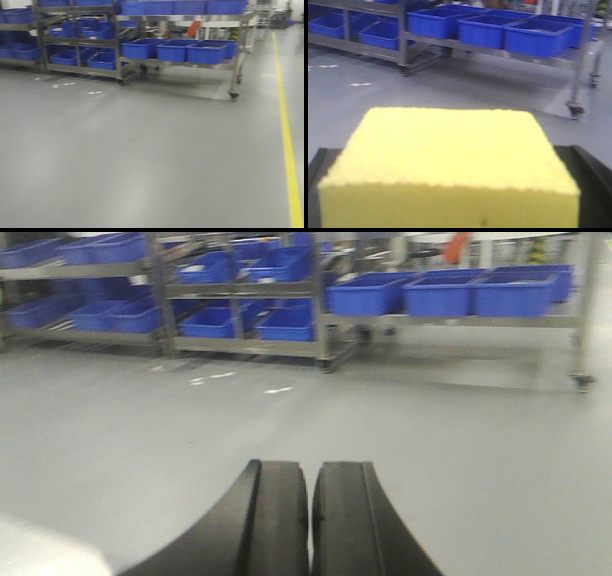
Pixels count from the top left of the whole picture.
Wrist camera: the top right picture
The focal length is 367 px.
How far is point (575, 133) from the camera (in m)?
2.186
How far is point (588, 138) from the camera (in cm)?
213.2
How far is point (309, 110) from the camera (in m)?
2.404
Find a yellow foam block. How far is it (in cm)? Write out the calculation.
Pixel: (449, 181)
Opposite edges: (318, 184), (576, 184)
Size in the image = 576 - 318 = 258 px
True size ≈ 5.2 cm
Depth = focal length × true size / size in the image = 367 × 5.2 / 258 = 7.4 cm
